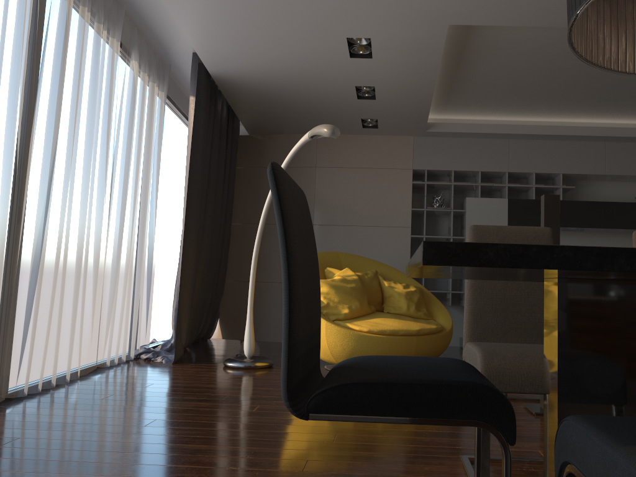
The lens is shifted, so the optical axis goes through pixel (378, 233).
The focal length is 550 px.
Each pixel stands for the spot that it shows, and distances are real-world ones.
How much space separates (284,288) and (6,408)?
246cm

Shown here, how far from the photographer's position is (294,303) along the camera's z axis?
3.93 feet

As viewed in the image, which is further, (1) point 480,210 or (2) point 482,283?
(1) point 480,210

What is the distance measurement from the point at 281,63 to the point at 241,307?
316 cm

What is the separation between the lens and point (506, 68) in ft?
16.2

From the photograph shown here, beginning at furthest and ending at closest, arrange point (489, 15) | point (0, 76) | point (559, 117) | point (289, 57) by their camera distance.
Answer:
1. point (559, 117)
2. point (289, 57)
3. point (489, 15)
4. point (0, 76)

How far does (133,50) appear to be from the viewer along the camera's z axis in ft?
14.2

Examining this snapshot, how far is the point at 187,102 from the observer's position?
601 cm

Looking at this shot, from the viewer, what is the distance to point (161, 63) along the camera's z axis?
196 inches

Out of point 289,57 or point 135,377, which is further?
point 289,57

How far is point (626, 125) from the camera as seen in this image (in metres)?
6.40

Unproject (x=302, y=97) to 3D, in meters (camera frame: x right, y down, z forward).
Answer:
(-0.74, -1.32, 5.34)

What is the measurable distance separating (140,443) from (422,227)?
485cm

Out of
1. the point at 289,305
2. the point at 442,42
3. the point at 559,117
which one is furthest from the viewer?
the point at 559,117

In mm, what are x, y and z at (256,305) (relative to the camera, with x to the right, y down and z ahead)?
(-1445, 867, 6504)

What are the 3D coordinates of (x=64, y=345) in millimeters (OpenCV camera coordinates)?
(-1981, 706, 3448)

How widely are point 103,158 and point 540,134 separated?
4.57 meters

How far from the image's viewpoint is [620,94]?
547 centimetres

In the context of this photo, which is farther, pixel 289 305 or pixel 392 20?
pixel 392 20

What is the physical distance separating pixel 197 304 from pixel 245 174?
192cm

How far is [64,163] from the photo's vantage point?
3.32 metres

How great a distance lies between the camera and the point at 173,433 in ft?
8.04

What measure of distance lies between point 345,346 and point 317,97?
255 cm
